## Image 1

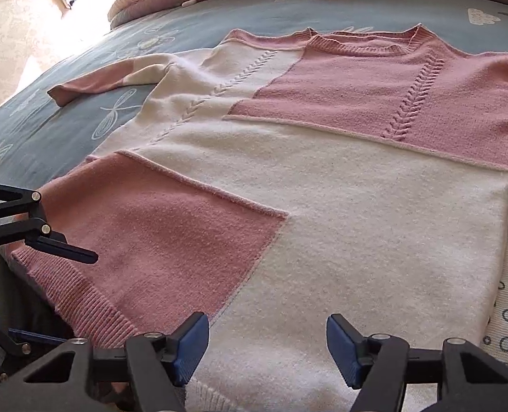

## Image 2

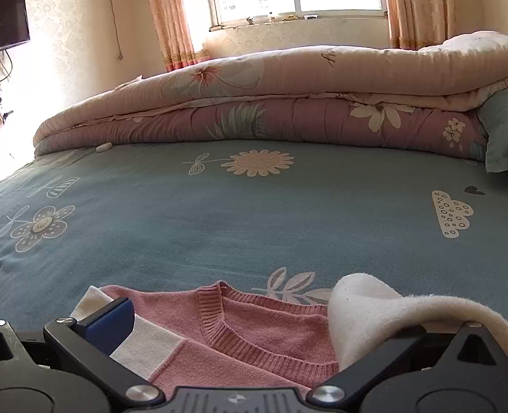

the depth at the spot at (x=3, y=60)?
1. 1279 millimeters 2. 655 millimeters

1. 1279 millimeters

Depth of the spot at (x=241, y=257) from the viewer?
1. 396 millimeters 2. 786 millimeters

1. 396 millimeters

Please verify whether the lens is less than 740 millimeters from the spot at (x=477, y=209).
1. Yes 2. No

1. Yes

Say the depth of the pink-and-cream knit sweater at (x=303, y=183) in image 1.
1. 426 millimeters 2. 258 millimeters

2. 258 millimeters

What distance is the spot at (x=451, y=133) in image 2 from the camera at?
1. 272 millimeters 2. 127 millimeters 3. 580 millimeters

3. 580 millimeters

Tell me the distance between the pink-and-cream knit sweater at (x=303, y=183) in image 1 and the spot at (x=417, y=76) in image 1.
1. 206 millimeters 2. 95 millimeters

1. 206 millimeters

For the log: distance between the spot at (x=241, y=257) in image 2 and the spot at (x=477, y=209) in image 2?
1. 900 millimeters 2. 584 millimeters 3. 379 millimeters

3. 379 millimeters

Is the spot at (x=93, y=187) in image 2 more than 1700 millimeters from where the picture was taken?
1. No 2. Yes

1. No

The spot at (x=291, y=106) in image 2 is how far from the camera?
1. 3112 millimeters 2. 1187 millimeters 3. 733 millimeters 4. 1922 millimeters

3. 733 millimeters

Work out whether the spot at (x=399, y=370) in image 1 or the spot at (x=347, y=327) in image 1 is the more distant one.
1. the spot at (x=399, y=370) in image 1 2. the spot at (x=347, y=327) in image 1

2. the spot at (x=347, y=327) in image 1

